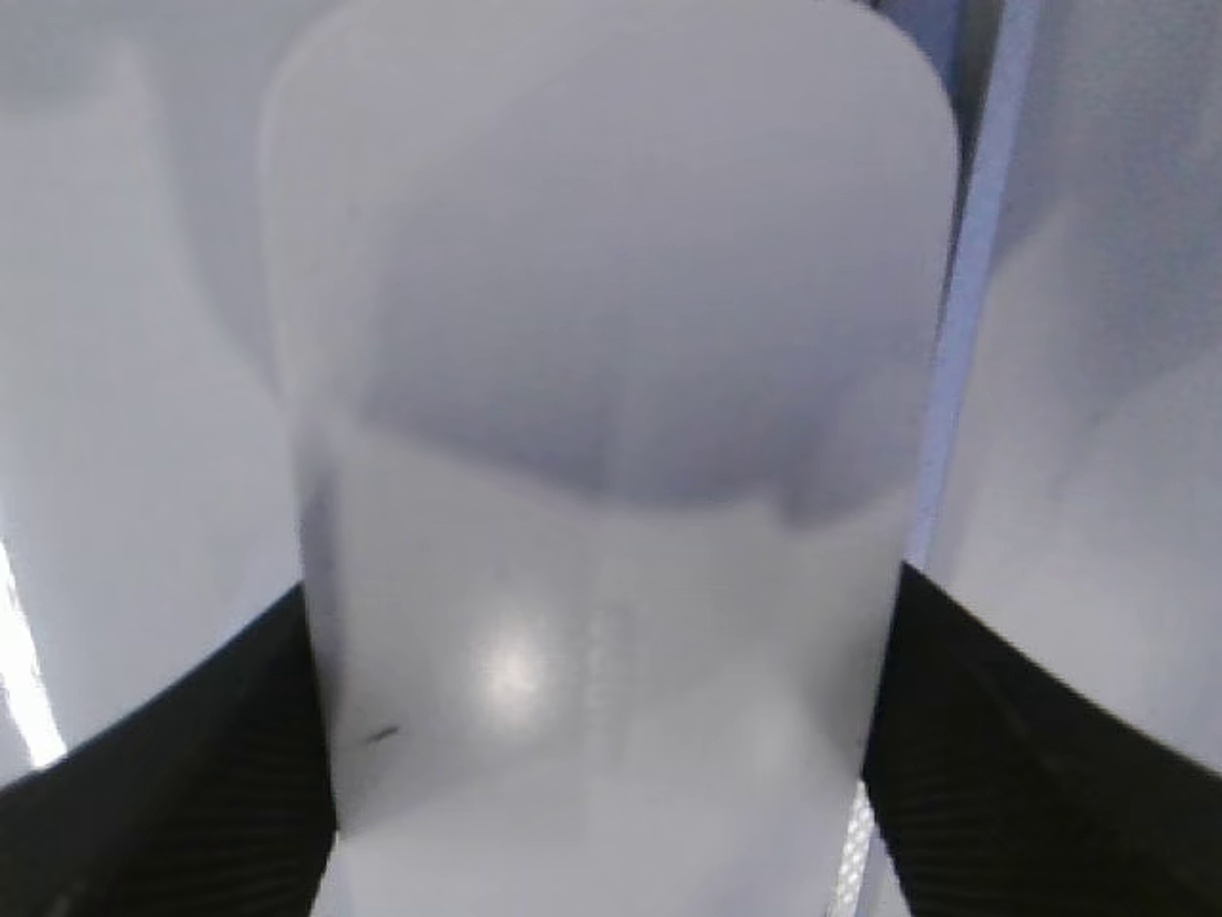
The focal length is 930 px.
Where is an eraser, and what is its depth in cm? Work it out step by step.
Location: (611, 383)
Endpoints: (296, 458), (917, 458)
Size in the image = 917 − 296 = 621 px
Actual size ≈ 6.1 cm
Distance = focal length × actual size / size in the image = 930 × 6.1 / 621 = 9.1 cm
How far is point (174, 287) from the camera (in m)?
0.117
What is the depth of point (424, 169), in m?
0.079
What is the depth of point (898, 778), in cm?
10.2
